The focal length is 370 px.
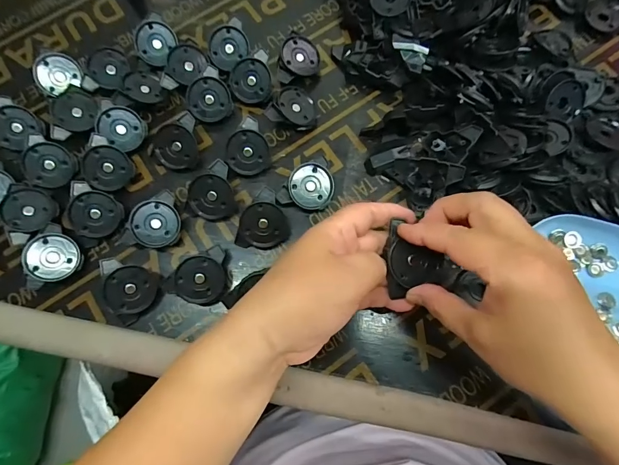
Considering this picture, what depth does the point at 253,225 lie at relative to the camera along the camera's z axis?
13.16 inches

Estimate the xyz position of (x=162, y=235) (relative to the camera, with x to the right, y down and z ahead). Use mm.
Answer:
(-136, 3, 338)

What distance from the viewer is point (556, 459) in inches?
11.09

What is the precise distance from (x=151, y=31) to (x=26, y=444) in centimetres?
98.2

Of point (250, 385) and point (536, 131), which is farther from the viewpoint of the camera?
point (536, 131)

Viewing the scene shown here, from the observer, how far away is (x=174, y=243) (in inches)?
13.59

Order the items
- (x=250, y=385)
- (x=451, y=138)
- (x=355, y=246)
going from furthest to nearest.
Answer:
(x=451, y=138) → (x=355, y=246) → (x=250, y=385)

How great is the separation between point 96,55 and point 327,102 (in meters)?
0.239

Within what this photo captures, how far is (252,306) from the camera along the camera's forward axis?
0.214 m

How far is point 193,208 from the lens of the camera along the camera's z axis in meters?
0.341

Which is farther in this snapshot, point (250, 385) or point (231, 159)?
point (231, 159)

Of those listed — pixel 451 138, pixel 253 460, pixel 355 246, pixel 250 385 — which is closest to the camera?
pixel 250 385

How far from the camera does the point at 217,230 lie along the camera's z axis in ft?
1.168

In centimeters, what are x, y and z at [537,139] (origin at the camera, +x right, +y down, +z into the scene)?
(20.9, -8.5, 33.4)

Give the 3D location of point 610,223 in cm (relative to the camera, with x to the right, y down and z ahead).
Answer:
(26.4, -0.8, 32.0)

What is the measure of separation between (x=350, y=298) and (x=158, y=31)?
0.350 meters

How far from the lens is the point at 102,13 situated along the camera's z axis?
0.417 m

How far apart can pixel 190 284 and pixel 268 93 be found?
0.205 m

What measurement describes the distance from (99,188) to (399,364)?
0.323 meters

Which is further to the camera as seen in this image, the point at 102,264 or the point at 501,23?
the point at 501,23

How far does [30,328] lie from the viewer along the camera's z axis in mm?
321

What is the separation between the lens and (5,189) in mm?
352

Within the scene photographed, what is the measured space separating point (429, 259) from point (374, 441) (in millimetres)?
174
